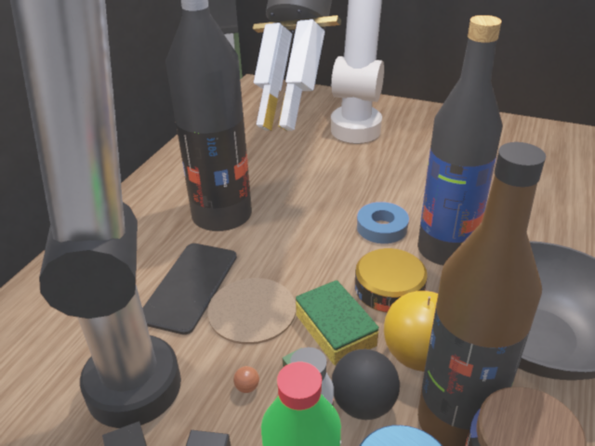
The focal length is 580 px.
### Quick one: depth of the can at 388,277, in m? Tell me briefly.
0.682 m, roughly.

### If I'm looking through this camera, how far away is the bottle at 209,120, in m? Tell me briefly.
About 0.709 m from the camera.

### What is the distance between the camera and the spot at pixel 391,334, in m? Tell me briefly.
About 0.591 m.

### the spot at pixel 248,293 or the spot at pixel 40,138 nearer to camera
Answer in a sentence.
It's the spot at pixel 40,138.

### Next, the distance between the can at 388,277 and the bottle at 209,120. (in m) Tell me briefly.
approx 0.286 m

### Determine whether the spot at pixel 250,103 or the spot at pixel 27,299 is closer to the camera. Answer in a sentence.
That would be the spot at pixel 27,299.

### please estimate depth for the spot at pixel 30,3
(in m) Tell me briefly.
0.346 m or so.

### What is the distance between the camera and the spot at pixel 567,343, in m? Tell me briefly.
Roughly 0.637 m from the viewpoint.

